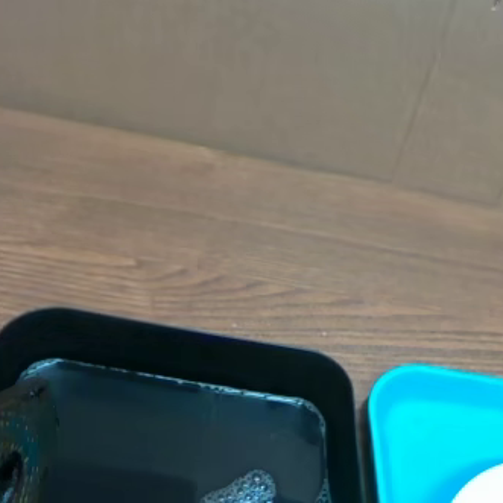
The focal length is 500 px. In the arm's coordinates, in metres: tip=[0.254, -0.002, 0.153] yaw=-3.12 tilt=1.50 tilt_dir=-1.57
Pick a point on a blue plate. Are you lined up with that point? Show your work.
Blue plate: pixel (449, 414)
Spot straight below the gripper: below the picture
Offset right in the picture: about 0.141 m
Offset up in the picture: about 0.151 m
Picture right, in the arm's axes = (cos(yaw), sin(yaw)) = (cos(-3.12), sin(-3.12)) = (-1.000, -0.022)
Picture up, in the arm's axes = (-sin(yaw), cos(yaw)) = (0.022, -1.000)
Move = offset right * picture right + offset up * picture up = 0.141 * (-1.000, -0.022) + 0.151 * (0.022, -1.000) = (-0.138, -0.154) m
Goal = tip + move = (0.254, -0.002) + (-0.138, -0.154) = (0.116, -0.156) m
Length of the move = sqrt((-0.138)^2 + (-0.154)^2) = 0.207 m
Lined up (within 0.02 m)? 0.207 >= 0.02, so no
